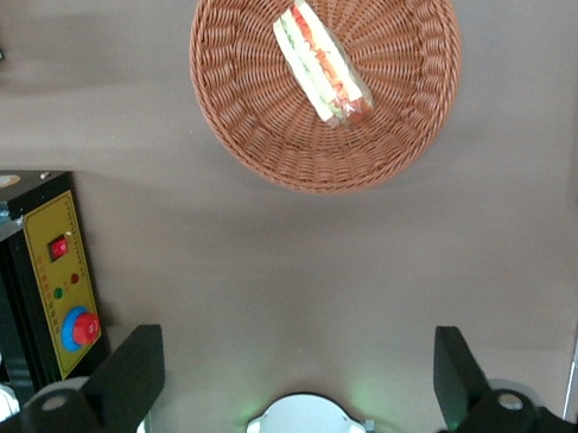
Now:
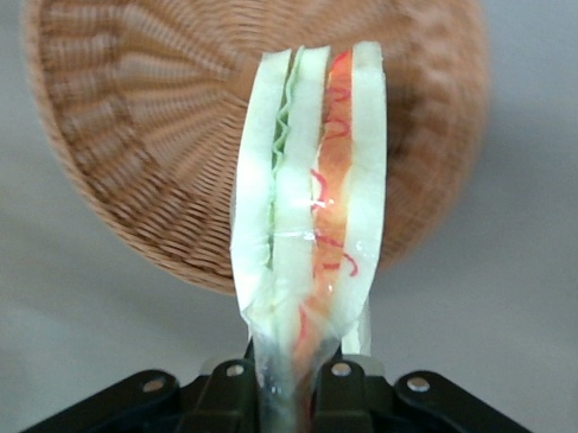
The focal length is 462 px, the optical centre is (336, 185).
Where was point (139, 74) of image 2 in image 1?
[251, 81]
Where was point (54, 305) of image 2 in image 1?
[216, 262]
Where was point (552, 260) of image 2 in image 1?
[523, 113]
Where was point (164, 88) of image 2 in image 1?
[268, 84]
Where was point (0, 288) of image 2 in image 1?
[176, 263]
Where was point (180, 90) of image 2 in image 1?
[279, 82]
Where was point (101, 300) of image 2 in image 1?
[249, 245]
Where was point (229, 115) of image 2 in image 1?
hidden
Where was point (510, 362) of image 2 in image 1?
[521, 188]
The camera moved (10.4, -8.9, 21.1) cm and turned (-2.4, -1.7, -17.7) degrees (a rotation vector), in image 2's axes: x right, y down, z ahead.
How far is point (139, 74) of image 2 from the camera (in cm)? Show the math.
Match in image 1: (251, 81)
Lens distortion: small
With the camera's turn undone = (251, 81) rotated by (2.4, 1.7, 17.7) degrees = (303, 42)
Parallax in x = 303 - 139 = 164 px
Pixels from centre = 303 - 336 = -33 px
Depth = (focal length * move right - pixels from centre * move ahead) / parallax = (462 * 10.4 - (-33) * 21.1) / 164 = (4804.8 - (-696.3)) / 164 = 5501.1 / 164 = 33.5 cm
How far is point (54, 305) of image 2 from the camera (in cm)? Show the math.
Match in image 1: (216, 262)
Lens distortion: small
With the camera's turn undone = (216, 262) rotated by (2.4, 1.7, 17.7) degrees = (216, 205)
Parallax in x = 216 - 54 = 162 px
Pixels from centre = 216 - 336 = -120 px
Depth = (focal length * move right - pixels from centre * move ahead) / parallax = (462 * 10.4 - (-120) * 21.1) / 162 = (4804.8 - (-2532)) / 162 = 7336.8 / 162 = 45.3 cm
